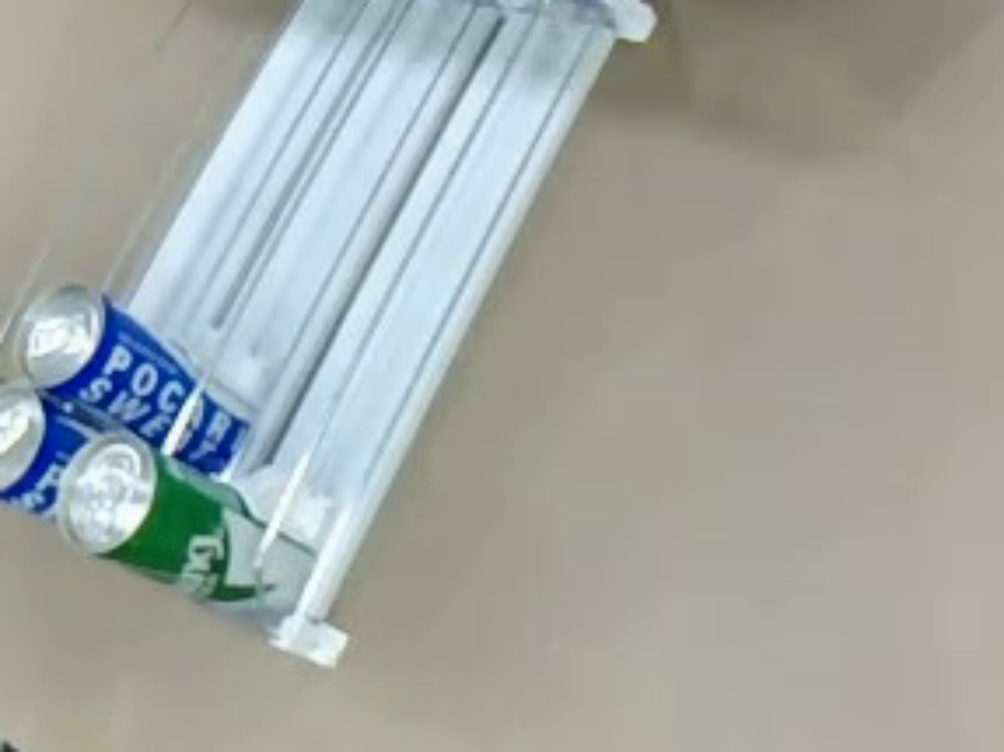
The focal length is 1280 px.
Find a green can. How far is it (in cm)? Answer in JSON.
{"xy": [134, 508], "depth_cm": 49.6}
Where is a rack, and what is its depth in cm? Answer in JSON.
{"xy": [376, 99], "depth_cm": 69.0}
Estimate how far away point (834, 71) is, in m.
0.591
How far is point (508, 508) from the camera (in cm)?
59.3
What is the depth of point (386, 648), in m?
0.598
